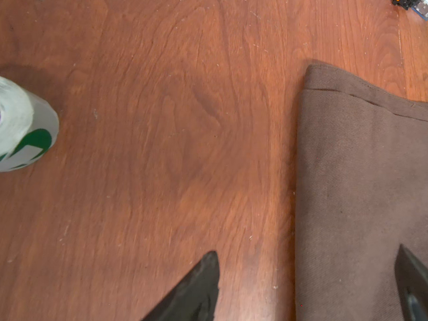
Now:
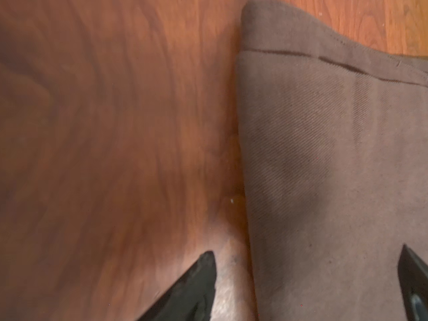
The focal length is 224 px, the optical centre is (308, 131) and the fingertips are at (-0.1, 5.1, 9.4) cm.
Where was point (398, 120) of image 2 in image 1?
[409, 144]
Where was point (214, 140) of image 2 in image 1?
[286, 155]
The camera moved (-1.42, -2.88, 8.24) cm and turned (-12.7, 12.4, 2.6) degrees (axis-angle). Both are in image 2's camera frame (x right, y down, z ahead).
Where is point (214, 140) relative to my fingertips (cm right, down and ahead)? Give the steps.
Same point in image 1: (286, 155)
Lens distortion: small
With the camera's turn undone = (286, 155) rotated by (12.7, -12.4, -2.6) degrees = (235, 107)
Disparity in y = 107 − 140 = -33 px
Pixels from centre = 107 − 131 = -24 px
Depth = (focal length × move down − pixels from centre × move ahead) ÷ disparity = (224 × (-2.88) − (-24) × 8.24) ÷ (-33) = (-645.12 − (-197.76)) ÷ (-33) = -447.36 ÷ (-33) = 13.6 cm
Right of the camera = (x − centre x) × depth ÷ focal length = (214 − 308) × 13.6 ÷ 224 = -5.7 cm
Down from the camera = (y − centre y) × depth ÷ focal length = (140 − 131) × 13.6 ÷ 224 = 0.5 cm
Offset = (right, down, depth) − fingertips = (-5.7, 0.5, 13.6) − (-0.1, 5.1, 9.4) = (-5.6, -4.6, 4.2) cm
Between the fingers? no
